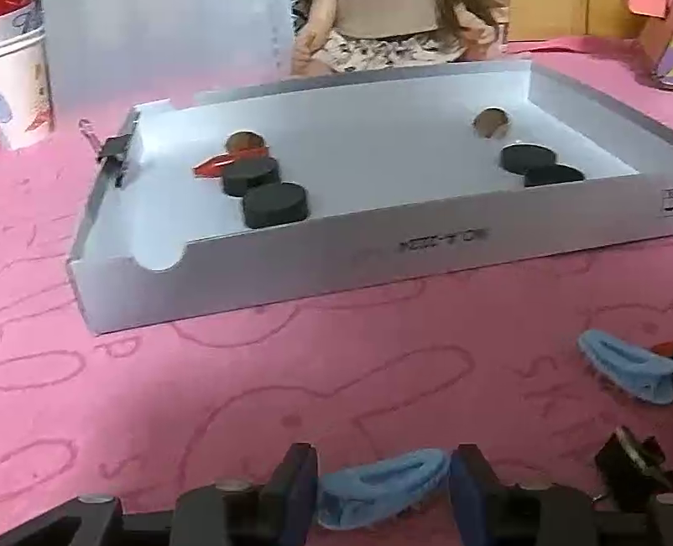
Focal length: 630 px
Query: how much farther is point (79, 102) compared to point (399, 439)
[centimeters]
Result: 32.3
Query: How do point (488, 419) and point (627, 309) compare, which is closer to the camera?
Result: point (488, 419)
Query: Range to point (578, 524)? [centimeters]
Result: 8.1
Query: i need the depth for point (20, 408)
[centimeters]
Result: 21.1
